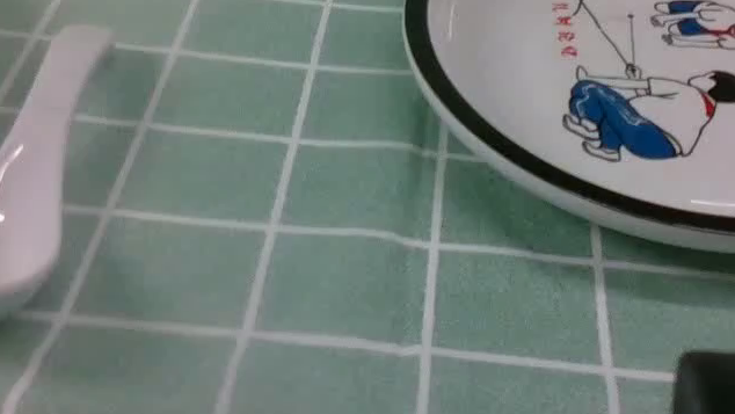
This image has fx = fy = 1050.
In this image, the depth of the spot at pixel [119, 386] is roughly 10.6 inches.
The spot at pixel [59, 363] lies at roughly 10.8 inches from the camera.
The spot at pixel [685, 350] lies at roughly 11.3 inches from the camera.
